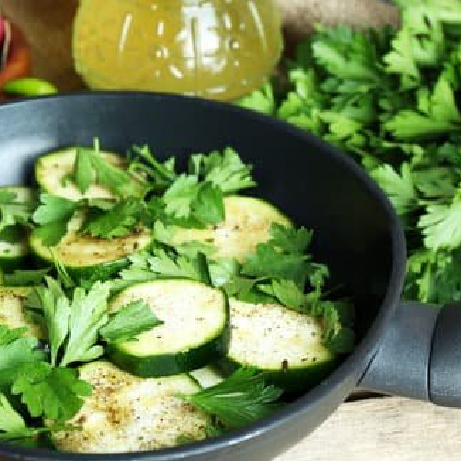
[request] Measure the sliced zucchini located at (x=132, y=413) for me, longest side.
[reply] 2.1 inches
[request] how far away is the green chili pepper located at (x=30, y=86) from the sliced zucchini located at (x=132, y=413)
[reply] 9.8 inches
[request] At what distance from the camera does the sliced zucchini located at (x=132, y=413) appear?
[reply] 22.6 inches
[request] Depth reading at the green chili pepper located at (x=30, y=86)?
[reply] 30.6 inches
